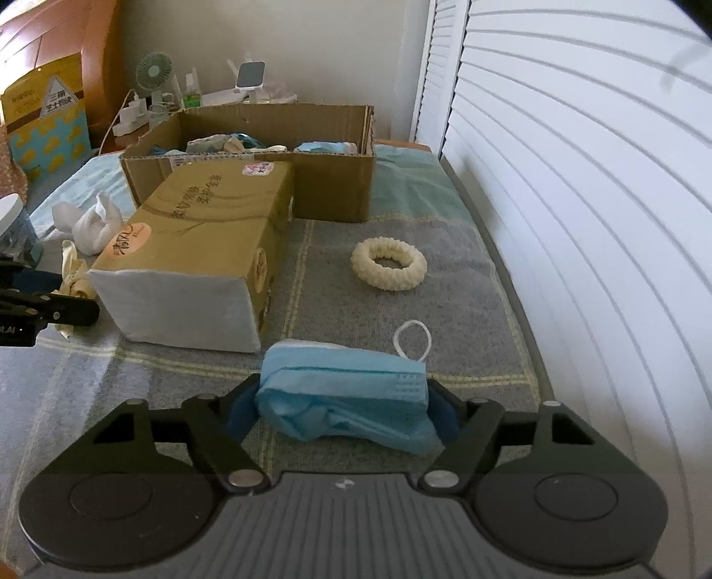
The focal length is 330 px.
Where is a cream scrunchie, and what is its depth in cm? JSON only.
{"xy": [384, 278], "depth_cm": 19.6}
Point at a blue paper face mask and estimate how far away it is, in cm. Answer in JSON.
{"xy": [317, 389], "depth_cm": 10.7}
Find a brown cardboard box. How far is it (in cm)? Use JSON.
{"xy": [186, 276], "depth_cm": 13.7}
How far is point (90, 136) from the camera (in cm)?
63.0
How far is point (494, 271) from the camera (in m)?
0.24
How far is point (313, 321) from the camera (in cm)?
19.3
